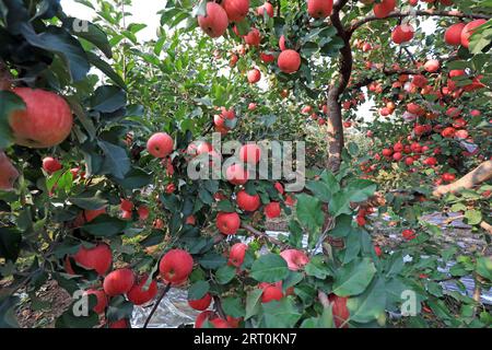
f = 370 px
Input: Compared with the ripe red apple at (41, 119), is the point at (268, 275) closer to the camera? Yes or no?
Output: no
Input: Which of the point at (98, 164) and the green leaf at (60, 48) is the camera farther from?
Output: The point at (98, 164) is farther.
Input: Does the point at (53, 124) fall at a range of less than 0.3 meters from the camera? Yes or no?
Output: no
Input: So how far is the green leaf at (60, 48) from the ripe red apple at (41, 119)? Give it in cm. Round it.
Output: Roughly 9 centimeters.
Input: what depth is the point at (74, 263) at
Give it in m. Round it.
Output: Maybe 0.67 meters.
